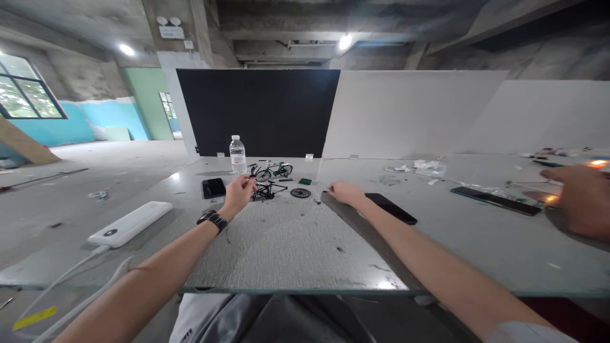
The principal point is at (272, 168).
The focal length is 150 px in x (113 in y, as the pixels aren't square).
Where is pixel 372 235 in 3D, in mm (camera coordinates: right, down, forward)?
(227, 200, 335)

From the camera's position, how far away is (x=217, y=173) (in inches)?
26.39

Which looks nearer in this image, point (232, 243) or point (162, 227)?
point (232, 243)

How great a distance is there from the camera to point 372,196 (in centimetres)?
46.0

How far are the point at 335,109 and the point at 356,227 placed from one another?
794 millimetres

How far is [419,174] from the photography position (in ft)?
2.364

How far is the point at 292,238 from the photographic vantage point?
32.4cm

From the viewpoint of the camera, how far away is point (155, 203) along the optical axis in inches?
16.09

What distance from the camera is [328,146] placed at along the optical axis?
922mm

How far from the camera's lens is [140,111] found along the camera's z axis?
5.167m

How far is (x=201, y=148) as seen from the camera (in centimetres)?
93.3

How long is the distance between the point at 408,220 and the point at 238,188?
0.450m

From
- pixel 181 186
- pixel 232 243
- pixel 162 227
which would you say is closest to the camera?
pixel 232 243

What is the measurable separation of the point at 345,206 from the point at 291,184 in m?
0.208

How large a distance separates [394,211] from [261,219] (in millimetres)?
365

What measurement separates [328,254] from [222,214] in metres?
0.237

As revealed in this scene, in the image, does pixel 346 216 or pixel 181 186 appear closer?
pixel 346 216

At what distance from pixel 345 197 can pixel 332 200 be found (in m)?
0.061

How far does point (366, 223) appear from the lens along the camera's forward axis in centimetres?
37.1

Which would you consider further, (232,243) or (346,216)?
(346,216)

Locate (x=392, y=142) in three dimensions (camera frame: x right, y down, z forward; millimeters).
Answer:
(750, -215, 920)

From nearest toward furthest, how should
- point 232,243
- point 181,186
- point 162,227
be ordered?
1. point 232,243
2. point 162,227
3. point 181,186

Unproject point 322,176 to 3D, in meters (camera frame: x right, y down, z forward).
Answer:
(0.220, 0.045, 0.646)
